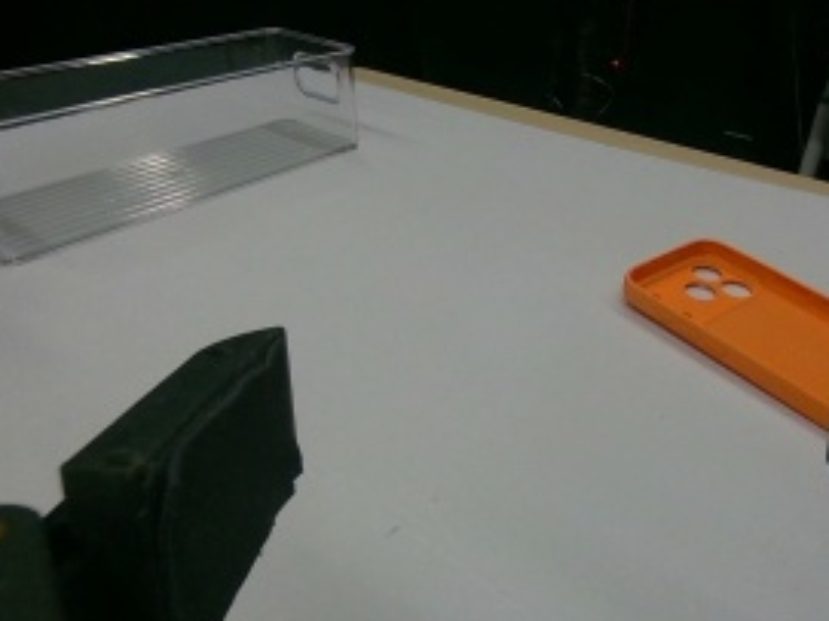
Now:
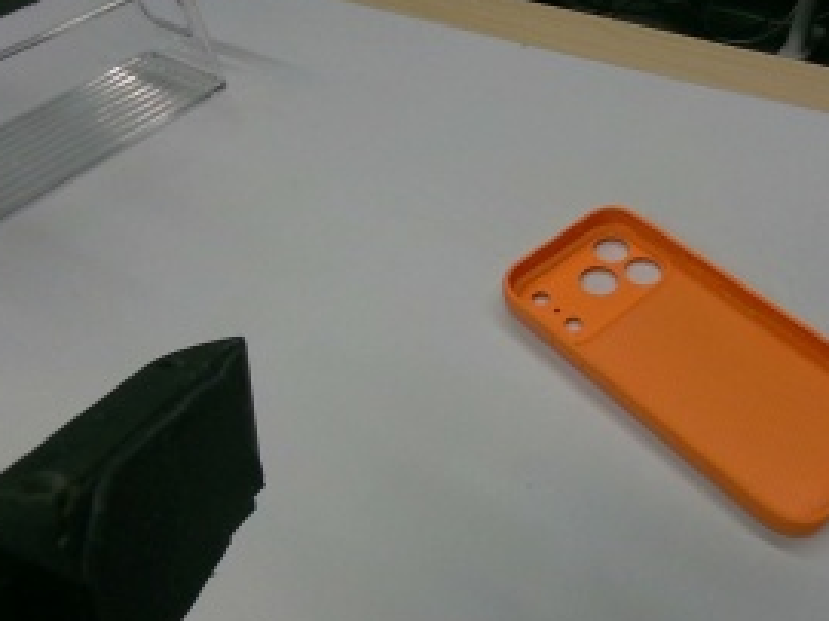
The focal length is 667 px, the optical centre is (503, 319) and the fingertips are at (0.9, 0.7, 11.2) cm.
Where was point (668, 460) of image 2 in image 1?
[778, 410]
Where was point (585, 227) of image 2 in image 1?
[688, 253]
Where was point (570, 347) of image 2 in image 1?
[692, 325]
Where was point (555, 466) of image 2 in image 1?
[682, 406]
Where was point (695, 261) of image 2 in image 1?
[783, 281]
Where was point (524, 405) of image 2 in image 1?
[649, 365]
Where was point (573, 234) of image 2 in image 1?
[680, 254]
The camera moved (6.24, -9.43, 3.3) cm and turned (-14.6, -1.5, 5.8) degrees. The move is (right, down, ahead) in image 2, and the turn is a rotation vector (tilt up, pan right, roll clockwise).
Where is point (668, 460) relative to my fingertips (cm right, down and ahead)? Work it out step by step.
In image 1: (778, 410)
Lens distortion: small
With the camera's turn undone = (778, 410) rotated by (14.6, 1.5, -5.8) degrees = (799, 210)
Parallax in y = 210 - 460 = -250 px
Pixels from centre = 210 - 319 = -109 px
Depth = (focal length · move down - pixels from centre · move ahead) / parallax = (667 · (-9.43) - (-109) · 3.3) / (-250) = (-6289.81 - (-359.7)) / (-250) = -5930.11 / (-250) = 23.7 cm
Right of the camera = (x - centre x) · depth / focal length = (668 - 503) · 23.7 / 667 = 5.9 cm
Down from the camera = (y - centre y) · depth / focal length = (460 - 319) · 23.7 / 667 = 5.0 cm
Offset = (right, down, depth) - fingertips = (5.9, 5.0, 23.7) - (0.9, 0.7, 11.2) = (5.0, 4.3, 12.5) cm
If I closed now, would that point be between the fingertips? no
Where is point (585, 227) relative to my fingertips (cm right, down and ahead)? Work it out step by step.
In image 1: (688, 253)
Lens distortion: small
With the camera's turn undone = (688, 253) rotated by (14.6, 1.5, -5.8) degrees = (702, 51)
Parallax in y = 51 - 227 = -176 px
Pixels from centre = 51 - 319 = -268 px
Depth = (focal length · move down - pixels from centre · move ahead) / parallax = (667 · (-9.43) - (-268) · 3.3) / (-176) = (-6289.81 - (-884.4)) / (-176) = -5405.41 / (-176) = 30.7 cm
Right of the camera = (x - centre x) · depth / focal length = (585 - 503) · 30.7 / 667 = 3.8 cm
Down from the camera = (y - centre y) · depth / focal length = (227 - 319) · 30.7 / 667 = -4.2 cm
Offset = (right, down, depth) - fingertips = (3.8, -4.2, 30.7) - (0.9, 0.7, 11.2) = (2.9, -4.9, 19.5) cm
If I closed now, would that point be between the fingertips? no
